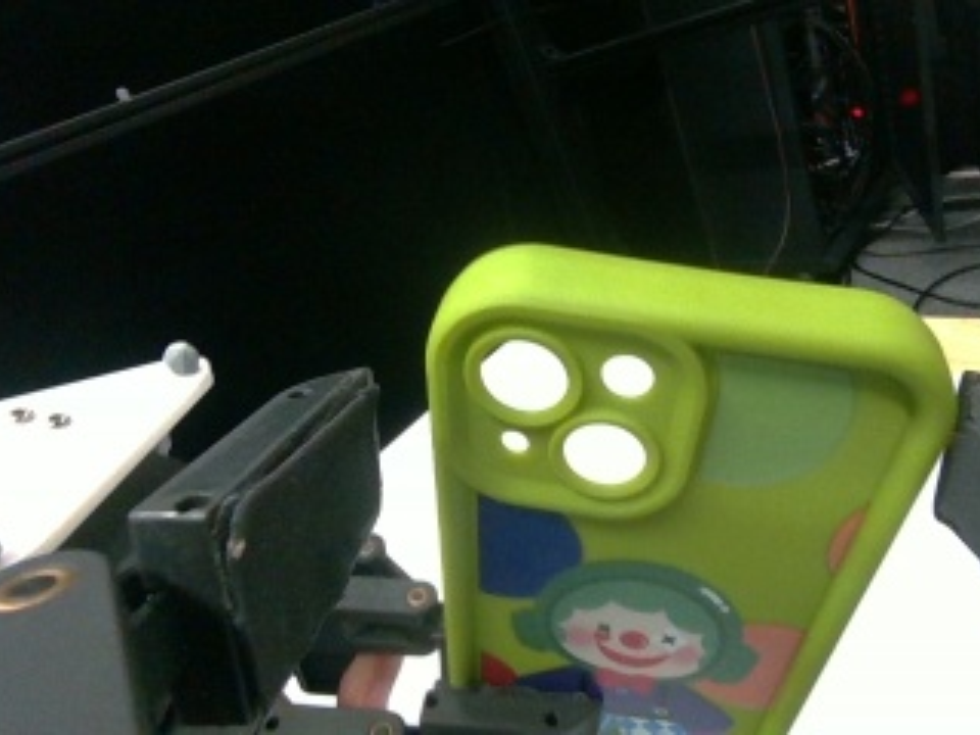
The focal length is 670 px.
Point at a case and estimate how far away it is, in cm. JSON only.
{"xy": [678, 506], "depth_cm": 10.8}
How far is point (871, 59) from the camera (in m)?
1.865
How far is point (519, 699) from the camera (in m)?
0.145
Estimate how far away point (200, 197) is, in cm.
103.1
